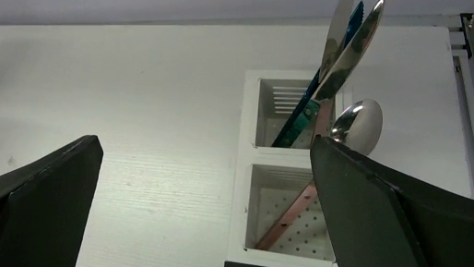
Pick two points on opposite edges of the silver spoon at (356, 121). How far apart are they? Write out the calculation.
Physical size ≈ 3.4 cm
Endpoints: (342, 113), (380, 134)
Size in pixels = √((380 - 342)² + (134 - 113)²) = 43 px
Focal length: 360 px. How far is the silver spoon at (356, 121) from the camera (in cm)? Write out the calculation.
Distance = focal length · physical size / size in pixels = 360 · 3.4 / 43 = 28.5 cm
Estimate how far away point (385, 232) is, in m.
0.09
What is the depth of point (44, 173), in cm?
10.1
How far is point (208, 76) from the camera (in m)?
0.55
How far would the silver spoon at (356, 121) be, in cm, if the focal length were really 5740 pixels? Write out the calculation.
Distance = focal length · physical size / size in pixels = 5740 · 3.4 / 43 = 453.9 cm
